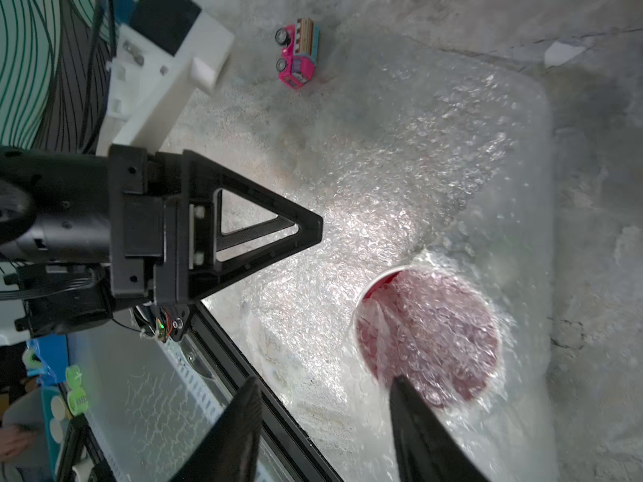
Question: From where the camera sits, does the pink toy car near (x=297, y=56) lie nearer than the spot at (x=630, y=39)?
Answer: No

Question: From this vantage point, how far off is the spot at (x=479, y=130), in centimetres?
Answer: Around 20.3 cm

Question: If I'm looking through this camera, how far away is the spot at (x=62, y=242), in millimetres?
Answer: Around 127 mm

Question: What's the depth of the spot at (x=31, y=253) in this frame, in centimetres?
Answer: Around 12.9 cm

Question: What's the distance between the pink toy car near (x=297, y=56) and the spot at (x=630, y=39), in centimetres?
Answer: Around 23.4 cm

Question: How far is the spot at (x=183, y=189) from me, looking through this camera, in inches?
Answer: Around 4.6 in

